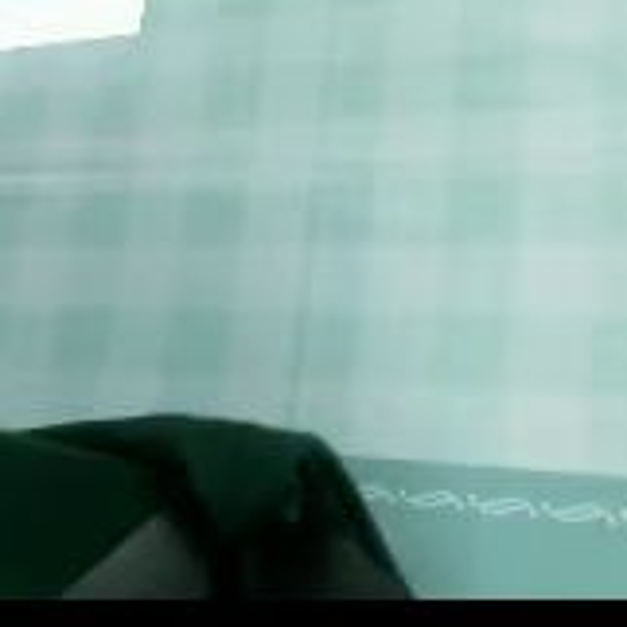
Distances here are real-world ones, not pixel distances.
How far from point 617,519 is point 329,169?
0.244 metres

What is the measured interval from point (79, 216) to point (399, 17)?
23.3 cm

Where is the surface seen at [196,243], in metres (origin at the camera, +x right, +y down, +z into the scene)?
(-0.071, -0.043, 0.539)

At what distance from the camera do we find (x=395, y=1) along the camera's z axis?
21.73 inches

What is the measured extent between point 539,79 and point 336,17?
0.429 ft

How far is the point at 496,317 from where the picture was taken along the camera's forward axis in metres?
0.488

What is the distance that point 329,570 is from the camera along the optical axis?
0.140 meters

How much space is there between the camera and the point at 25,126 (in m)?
0.595

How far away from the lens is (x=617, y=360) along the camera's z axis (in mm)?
465

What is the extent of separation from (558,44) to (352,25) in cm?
12.2

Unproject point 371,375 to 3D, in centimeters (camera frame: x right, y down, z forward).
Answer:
(3.2, 3.4, 49.7)

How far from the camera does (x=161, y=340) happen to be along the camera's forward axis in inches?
20.91

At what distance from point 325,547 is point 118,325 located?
0.410m

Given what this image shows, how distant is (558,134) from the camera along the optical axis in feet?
1.655

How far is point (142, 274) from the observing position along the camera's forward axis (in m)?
0.544

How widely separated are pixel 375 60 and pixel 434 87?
4.1 cm

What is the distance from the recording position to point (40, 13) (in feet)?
2.024

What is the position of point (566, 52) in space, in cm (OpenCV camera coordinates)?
(13.9, -14.5, 51.4)
